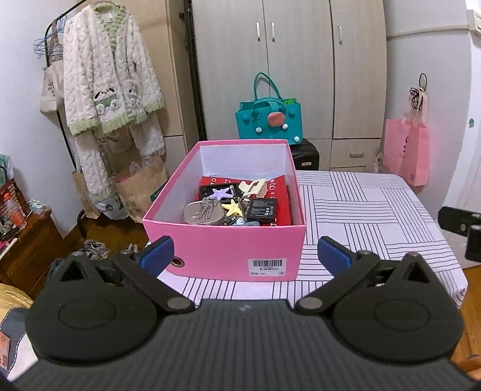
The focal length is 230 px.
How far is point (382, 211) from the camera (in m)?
0.415
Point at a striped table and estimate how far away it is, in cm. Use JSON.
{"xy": [376, 210], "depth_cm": 41.8}
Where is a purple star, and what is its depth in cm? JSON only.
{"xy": [222, 192], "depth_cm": 46.0}
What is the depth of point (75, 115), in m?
0.681
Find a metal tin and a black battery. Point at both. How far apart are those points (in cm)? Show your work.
Metal tin: pixel (205, 217), depth ~ 38.9 cm
Black battery: pixel (261, 210), depth ~ 39.4 cm
Difference in the image plane ~ 10.0 cm
Depth difference = 39.4 - 38.9 = 0.5 cm
Straight-line distance = sqrt(difference in the image plane**2 + depth difference**2) = sqrt(10.0**2 + 0.5**2) = 10.0 cm
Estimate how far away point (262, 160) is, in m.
0.512
